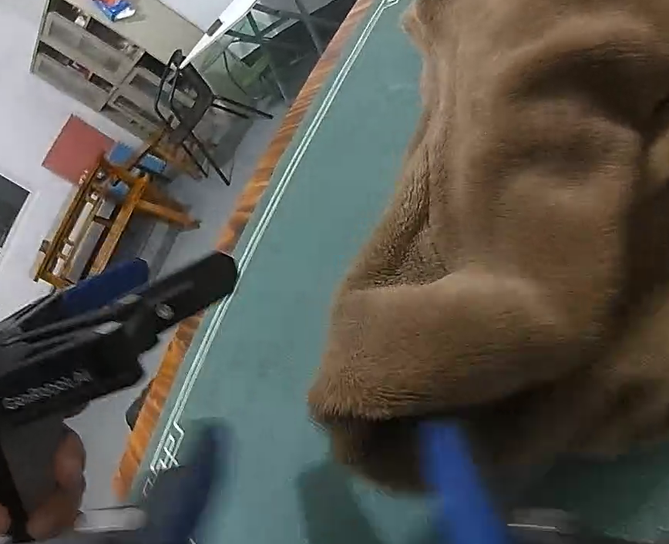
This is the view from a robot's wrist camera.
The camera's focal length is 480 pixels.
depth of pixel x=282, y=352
0.3 metres
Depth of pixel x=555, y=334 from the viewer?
0.1 metres
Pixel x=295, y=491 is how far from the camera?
0.2 metres
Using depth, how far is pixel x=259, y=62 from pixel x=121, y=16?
1.0 metres
